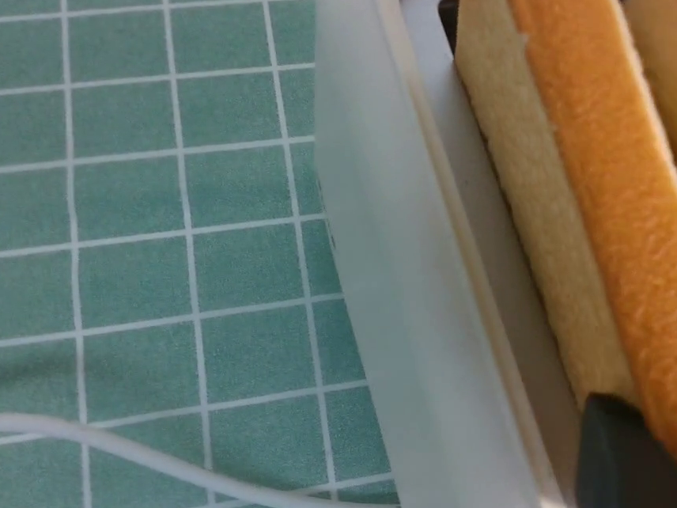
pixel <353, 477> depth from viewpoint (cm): 29.6
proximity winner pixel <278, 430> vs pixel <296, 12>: pixel <278, 430>
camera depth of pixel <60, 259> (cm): 32.5
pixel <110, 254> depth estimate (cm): 32.6
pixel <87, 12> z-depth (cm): 36.8
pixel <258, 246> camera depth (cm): 33.0
